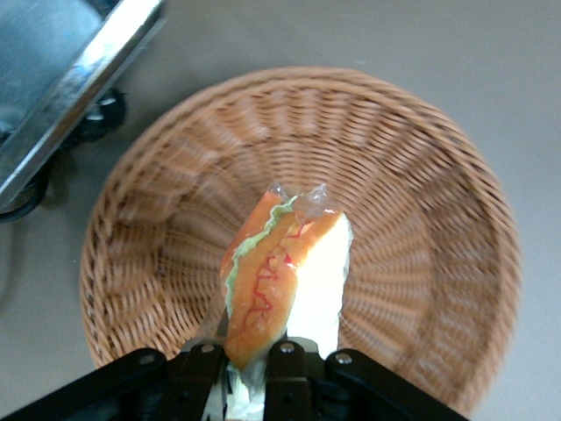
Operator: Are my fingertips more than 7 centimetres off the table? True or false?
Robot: True
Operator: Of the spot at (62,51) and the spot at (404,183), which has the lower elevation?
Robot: The spot at (404,183)
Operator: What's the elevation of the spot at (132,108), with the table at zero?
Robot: 0 centimetres
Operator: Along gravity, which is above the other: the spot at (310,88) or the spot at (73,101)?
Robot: The spot at (73,101)
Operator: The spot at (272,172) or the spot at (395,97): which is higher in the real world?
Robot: The spot at (395,97)
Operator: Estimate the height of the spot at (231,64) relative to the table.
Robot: 0 centimetres
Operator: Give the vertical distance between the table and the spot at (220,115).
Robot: 5 centimetres
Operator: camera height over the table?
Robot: 27 centimetres
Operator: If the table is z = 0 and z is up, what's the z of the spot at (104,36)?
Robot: 8 centimetres
